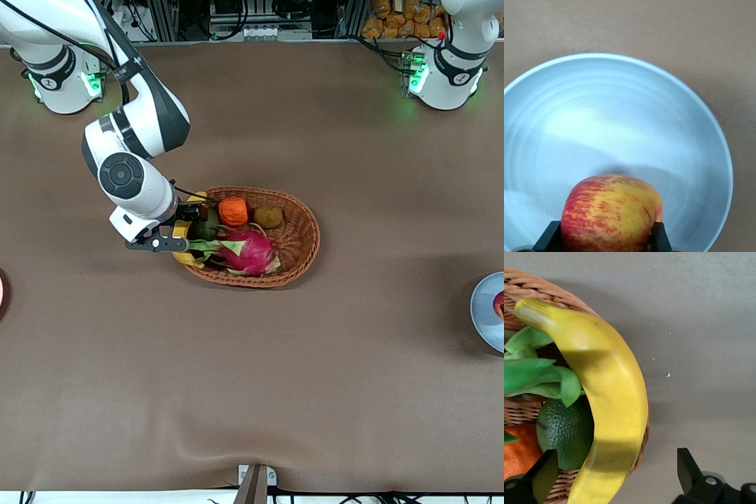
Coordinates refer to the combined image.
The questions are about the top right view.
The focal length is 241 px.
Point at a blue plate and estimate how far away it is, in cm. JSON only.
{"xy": [545, 137], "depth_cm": 19.3}
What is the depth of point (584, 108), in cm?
18.4
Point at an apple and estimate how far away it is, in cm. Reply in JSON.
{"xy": [610, 233], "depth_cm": 12.4}
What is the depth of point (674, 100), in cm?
17.0
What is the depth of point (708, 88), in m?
0.182
